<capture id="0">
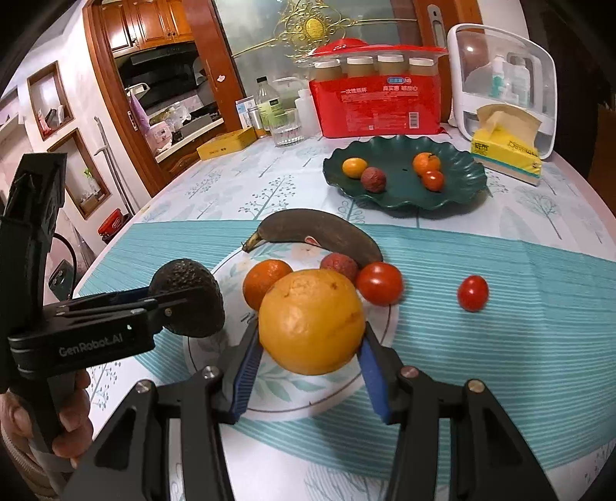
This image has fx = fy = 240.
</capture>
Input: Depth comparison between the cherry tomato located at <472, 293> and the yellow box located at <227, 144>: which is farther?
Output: The yellow box.
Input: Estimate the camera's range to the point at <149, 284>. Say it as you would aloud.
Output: Twenty-eight centimetres.
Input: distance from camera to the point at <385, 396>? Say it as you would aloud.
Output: Seven centimetres.
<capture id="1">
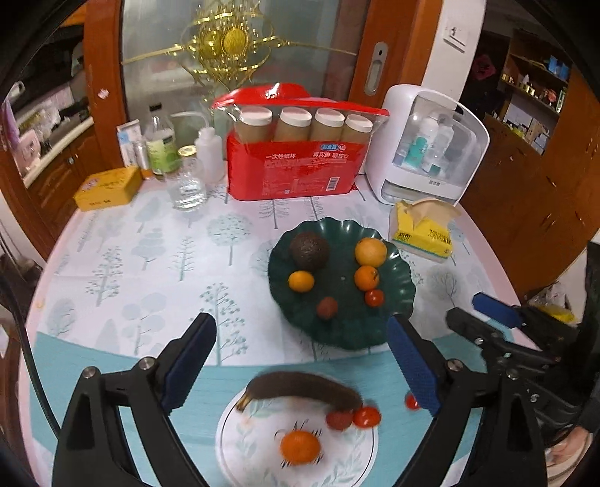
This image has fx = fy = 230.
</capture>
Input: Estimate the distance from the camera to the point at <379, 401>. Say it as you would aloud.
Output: Twenty-five centimetres.
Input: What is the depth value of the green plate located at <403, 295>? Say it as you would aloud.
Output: Thirty-five centimetres.
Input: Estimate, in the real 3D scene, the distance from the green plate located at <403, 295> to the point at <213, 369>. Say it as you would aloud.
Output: Thirty-one centimetres.
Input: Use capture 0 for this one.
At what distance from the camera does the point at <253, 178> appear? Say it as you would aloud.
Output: Forty-two centimetres.
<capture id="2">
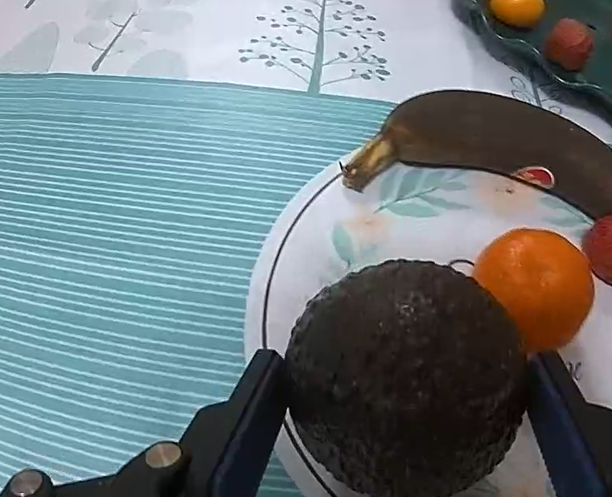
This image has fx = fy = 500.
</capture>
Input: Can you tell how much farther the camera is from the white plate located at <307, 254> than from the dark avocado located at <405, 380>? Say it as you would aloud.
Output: Ten centimetres.
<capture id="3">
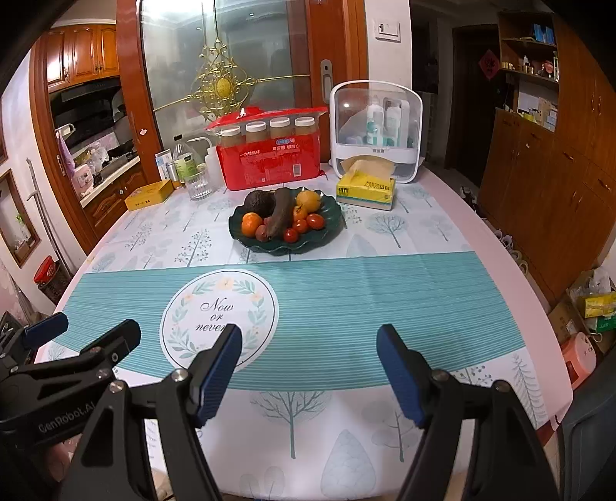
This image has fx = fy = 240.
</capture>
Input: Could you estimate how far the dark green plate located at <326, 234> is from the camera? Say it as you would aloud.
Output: Forty-seven centimetres.
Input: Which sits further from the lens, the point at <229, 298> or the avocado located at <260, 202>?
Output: The avocado located at <260, 202>.
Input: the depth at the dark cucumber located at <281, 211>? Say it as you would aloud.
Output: Forty-five centimetres.
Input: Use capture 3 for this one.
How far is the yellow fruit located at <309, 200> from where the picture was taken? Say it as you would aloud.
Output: Forty-nine centimetres.
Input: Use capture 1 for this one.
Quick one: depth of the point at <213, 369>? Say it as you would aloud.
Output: Twenty-six centimetres.
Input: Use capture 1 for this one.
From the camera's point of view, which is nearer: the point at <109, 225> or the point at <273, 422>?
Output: The point at <273, 422>.
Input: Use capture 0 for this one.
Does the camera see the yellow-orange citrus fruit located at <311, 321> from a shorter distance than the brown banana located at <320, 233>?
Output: Yes.
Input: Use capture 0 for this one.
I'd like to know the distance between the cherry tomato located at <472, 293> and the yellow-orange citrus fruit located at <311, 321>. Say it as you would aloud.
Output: Thirteen centimetres.
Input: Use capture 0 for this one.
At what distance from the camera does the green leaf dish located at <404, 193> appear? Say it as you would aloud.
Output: Twenty-seven centimetres.
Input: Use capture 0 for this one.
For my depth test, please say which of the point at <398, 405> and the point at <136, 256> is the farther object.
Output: The point at <136, 256>.
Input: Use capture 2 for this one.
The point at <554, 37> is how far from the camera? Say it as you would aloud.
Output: Twenty-five centimetres.
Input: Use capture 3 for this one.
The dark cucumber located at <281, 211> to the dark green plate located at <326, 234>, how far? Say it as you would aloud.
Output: Ten centimetres.
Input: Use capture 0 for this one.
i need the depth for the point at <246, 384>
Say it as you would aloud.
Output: Eight centimetres.
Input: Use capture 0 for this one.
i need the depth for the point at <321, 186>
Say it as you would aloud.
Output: Thirty-four centimetres.
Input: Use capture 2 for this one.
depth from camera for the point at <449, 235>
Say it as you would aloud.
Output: Twenty centimetres.
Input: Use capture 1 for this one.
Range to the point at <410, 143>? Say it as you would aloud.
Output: Fifty centimetres.
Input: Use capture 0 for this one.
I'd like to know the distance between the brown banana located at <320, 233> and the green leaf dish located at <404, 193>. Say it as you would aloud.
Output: Fourteen centimetres.
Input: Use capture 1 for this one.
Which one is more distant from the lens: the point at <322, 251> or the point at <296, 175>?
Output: The point at <296, 175>.
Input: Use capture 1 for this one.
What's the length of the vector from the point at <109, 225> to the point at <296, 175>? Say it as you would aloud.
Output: Forty-three centimetres.
